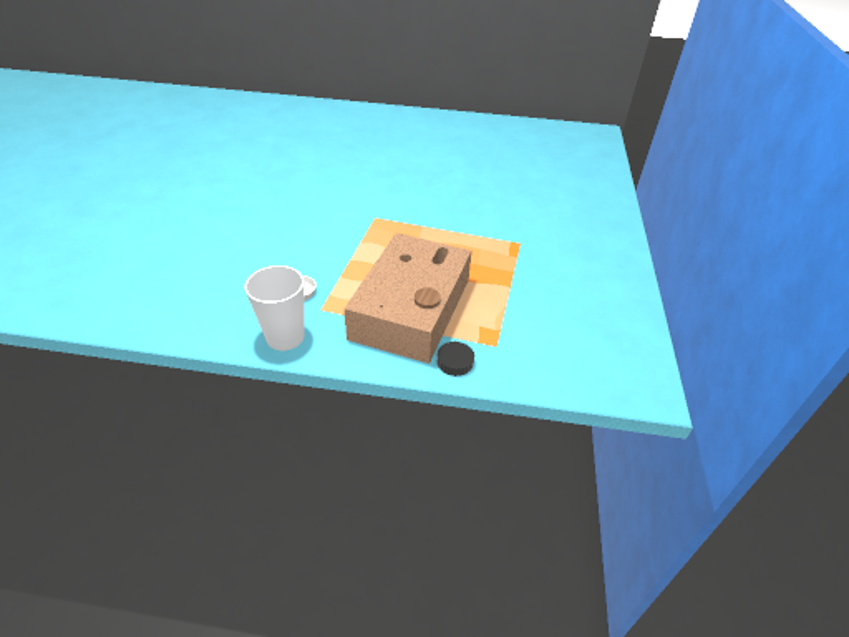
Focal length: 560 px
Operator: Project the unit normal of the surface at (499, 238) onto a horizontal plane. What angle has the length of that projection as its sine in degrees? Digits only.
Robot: 0
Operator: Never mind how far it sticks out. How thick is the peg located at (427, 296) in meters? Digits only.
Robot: 0.04
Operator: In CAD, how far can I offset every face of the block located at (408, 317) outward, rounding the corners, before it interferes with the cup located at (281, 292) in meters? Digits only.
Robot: 0.06
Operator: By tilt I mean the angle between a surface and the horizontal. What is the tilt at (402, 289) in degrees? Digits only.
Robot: 0
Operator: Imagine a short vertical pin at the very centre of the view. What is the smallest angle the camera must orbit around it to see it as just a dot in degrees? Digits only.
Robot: 46
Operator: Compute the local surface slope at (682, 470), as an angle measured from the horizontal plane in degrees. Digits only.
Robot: 90
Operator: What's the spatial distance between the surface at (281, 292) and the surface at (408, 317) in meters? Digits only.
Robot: 0.20
